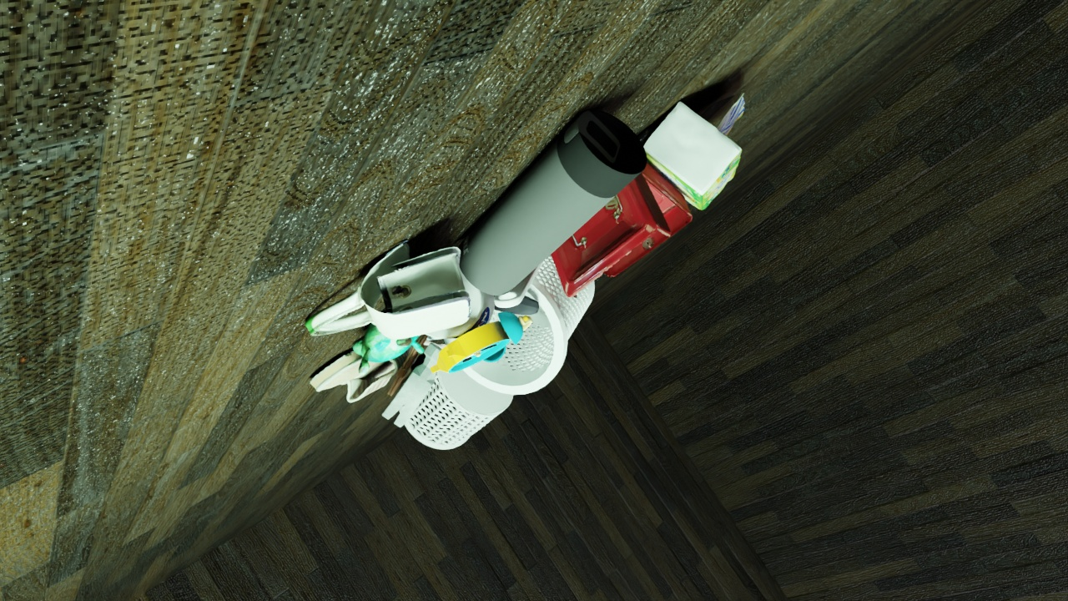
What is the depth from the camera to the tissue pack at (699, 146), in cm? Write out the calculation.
Opposite edges: (691, 109), (692, 206)
True span across the line of sight: about 13.1 cm
Apparent span = sqrt((692 - 691)^2 + (206 - 109)^2) = 97 px
Focal length: about 770 px
Distance from the camera = focal length * true span / apparent span = 770 * 13.1 / 97 = 104.0 cm
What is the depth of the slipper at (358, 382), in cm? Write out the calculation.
Opposite edges: (310, 384), (398, 367)
True span across the line of sight: about 13.7 cm
Apparent span = sqrt((398 - 310)^2 + (384 - 367)^2) = 90 px
Distance from the camera = focal length * true span / apparent span = 770 * 13.7 / 90 = 117.2 cm
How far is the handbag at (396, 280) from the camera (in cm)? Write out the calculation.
Opposite edges: (308, 319), (465, 330)
True span across the line of sight: about 16.9 cm
Apparent span = sqrt((465 - 308)^2 + (330 - 319)^2) = 157 px
Distance from the camera = focal length * true span / apparent span = 770 * 16.9 / 157 = 82.9 cm
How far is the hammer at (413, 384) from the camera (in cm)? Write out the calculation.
Opposite edges: (440, 347), (391, 420)
True span across the line of sight: about 14.0 cm
Apparent span = sqrt((440 - 391)^2 + (420 - 347)^2) = 88 px
Distance from the camera = focal length * true span / apparent span = 770 * 14.0 / 88 = 122.5 cm
